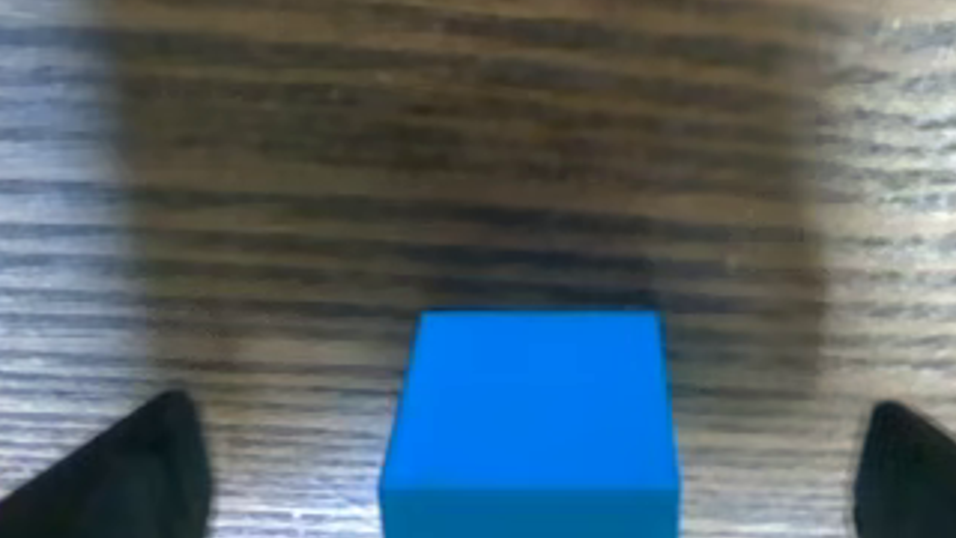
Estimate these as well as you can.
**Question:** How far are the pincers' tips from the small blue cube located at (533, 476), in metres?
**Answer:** 0.016 m

